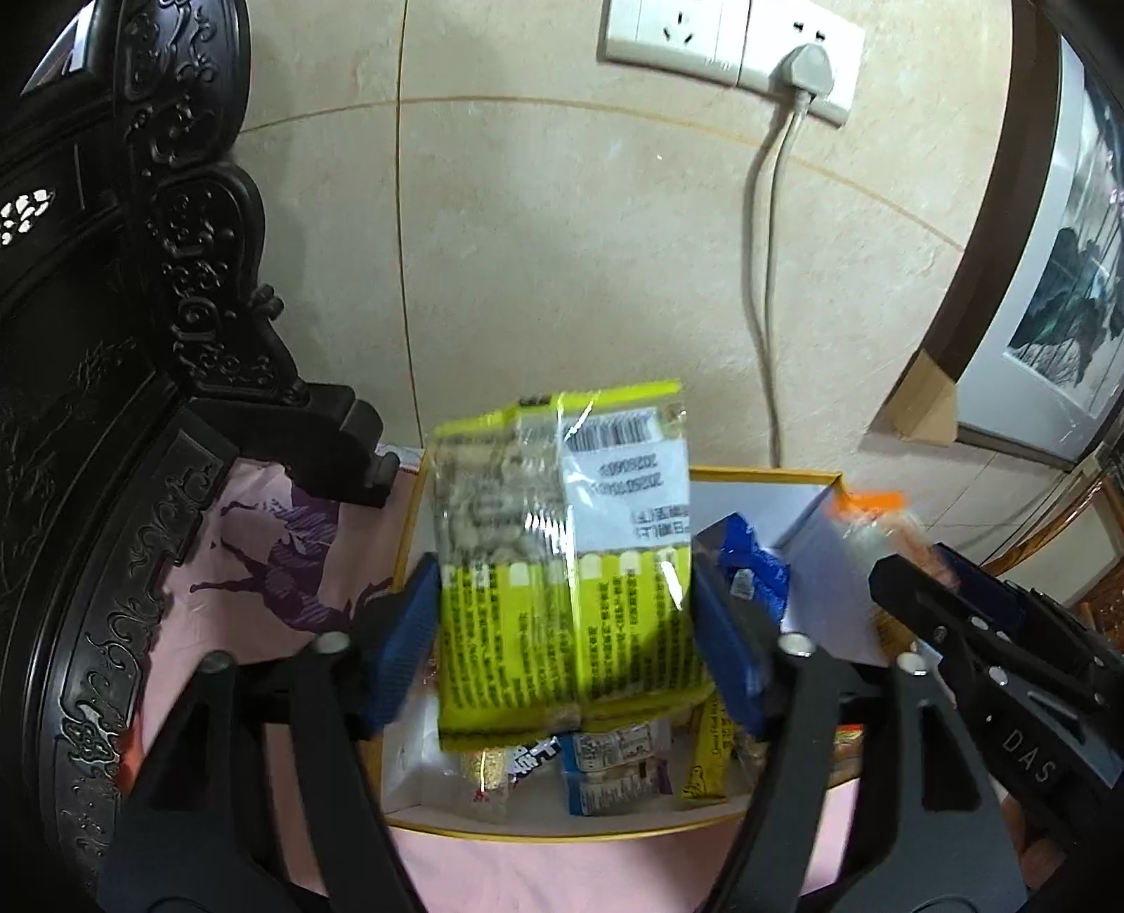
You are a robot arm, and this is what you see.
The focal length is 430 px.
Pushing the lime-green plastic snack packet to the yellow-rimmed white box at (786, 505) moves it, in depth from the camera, farther
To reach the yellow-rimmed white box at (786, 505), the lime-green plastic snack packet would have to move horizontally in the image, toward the right.
